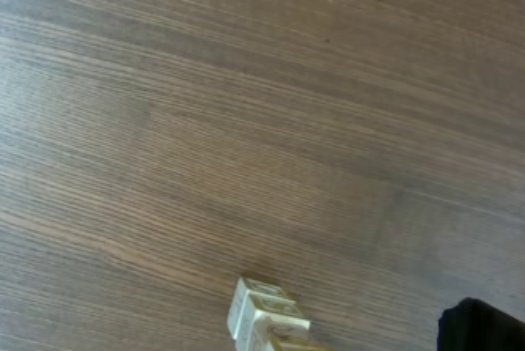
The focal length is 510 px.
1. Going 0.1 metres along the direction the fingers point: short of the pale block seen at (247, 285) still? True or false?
true
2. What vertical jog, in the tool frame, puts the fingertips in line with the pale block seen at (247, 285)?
down 0.133 metres
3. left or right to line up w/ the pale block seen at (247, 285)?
right
